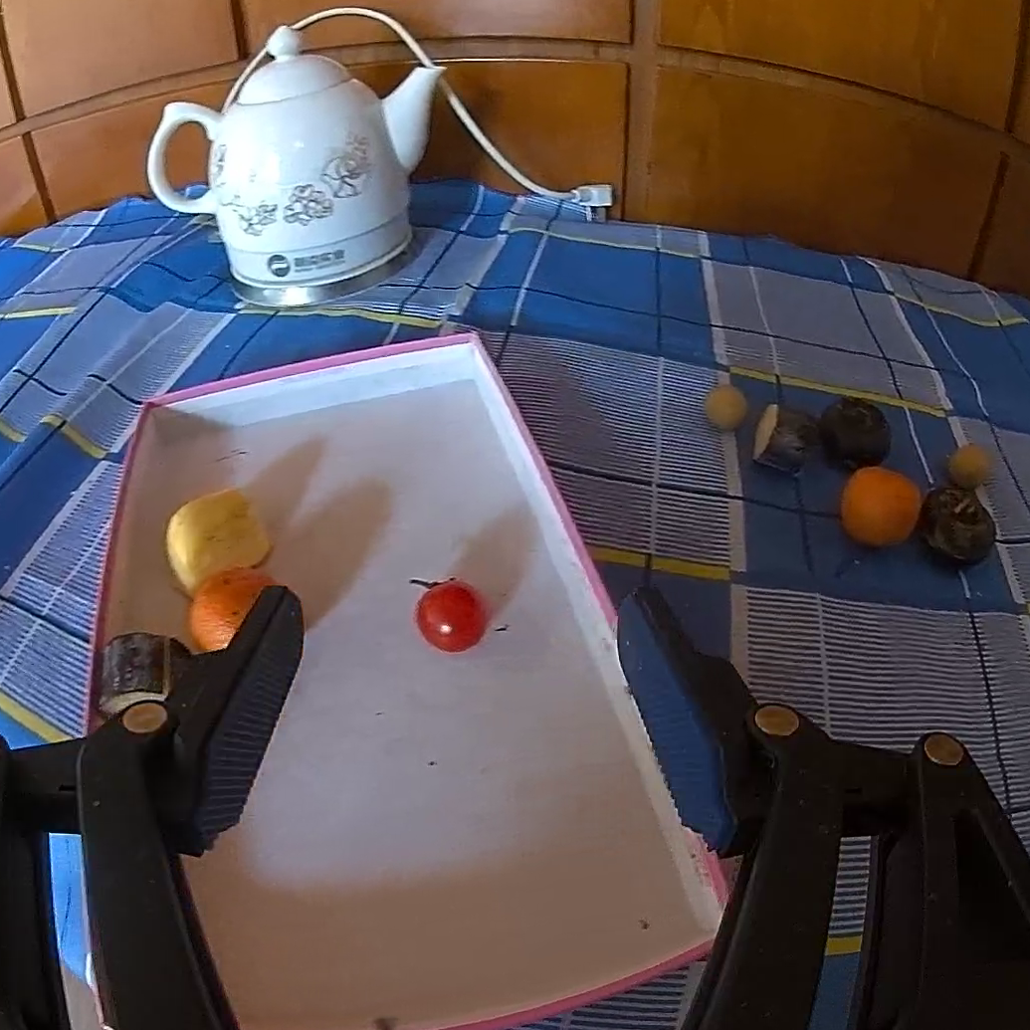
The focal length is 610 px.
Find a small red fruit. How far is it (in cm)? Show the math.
Position in the image: (449, 613)
Endpoints: (449, 579), (453, 652)
Size in pixels = √((453 - 449)² + (652 - 579)²) = 73 px
Actual size ≈ 2.6 cm
Depth = focal length · actual size / size in pixels = 610 · 2.6 / 73 = 21.7 cm
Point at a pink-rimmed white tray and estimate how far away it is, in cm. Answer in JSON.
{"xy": [460, 843], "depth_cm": 16.4}
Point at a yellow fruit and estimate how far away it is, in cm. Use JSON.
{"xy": [216, 532], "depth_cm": 23.6}
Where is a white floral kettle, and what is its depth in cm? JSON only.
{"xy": [310, 160], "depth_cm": 36.6}
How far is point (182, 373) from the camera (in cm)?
37.3
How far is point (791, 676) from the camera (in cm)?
20.0
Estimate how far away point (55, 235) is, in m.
0.62
